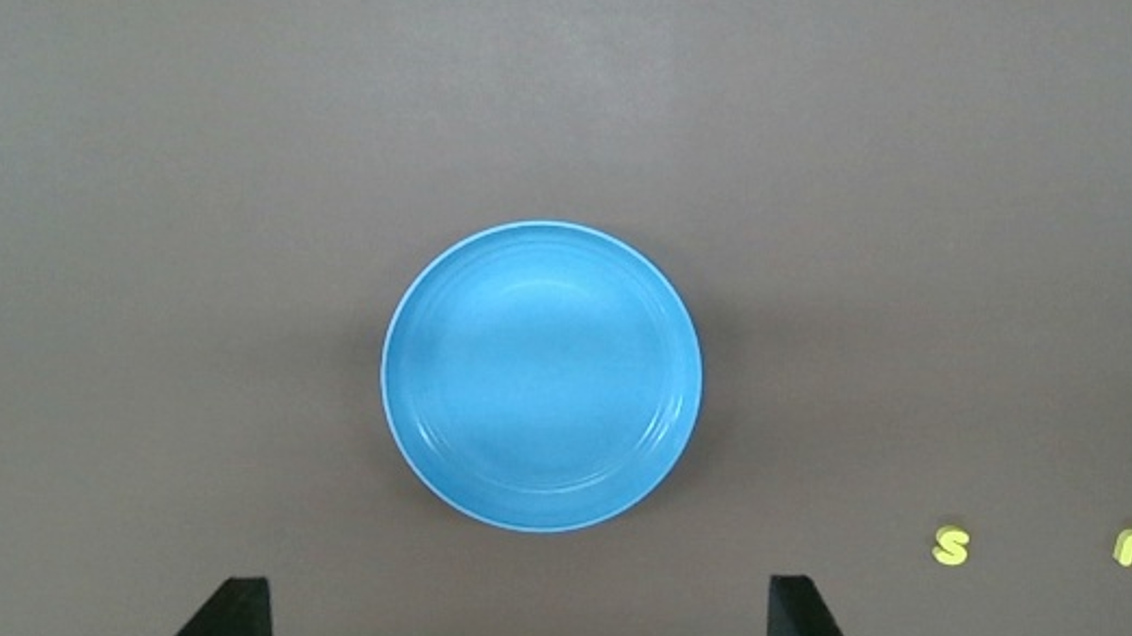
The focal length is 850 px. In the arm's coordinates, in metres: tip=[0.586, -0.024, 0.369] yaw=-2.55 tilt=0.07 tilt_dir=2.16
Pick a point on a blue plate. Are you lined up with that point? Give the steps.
Blue plate: at (542, 374)
Where the gripper would land: (560, 282)
Offset right in the picture ~ -0.013 m
Offset up in the picture ~ -0.059 m
Picture right, in the arm's axes = (cos(yaw), sin(yaw)) = (cos(-2.55), sin(-2.55)) = (-0.830, -0.558)
Picture up, in the arm's axes = (-sin(yaw), cos(yaw)) = (0.558, -0.830)
Move = offset right * picture right + offset up * picture up = -0.013 * (-0.830, -0.558) + (-0.059) * (0.558, -0.830) = (-0.022, 0.056) m
Goal = tip + move = (0.586, -0.024) + (-0.022, 0.056) = (0.564, 0.032) m
Distance to move = sqrt((-0.022)**2 + 0.056**2) = 0.060 m
Lined up (within 0.02 m)? 0.060 >= 0.02, so no
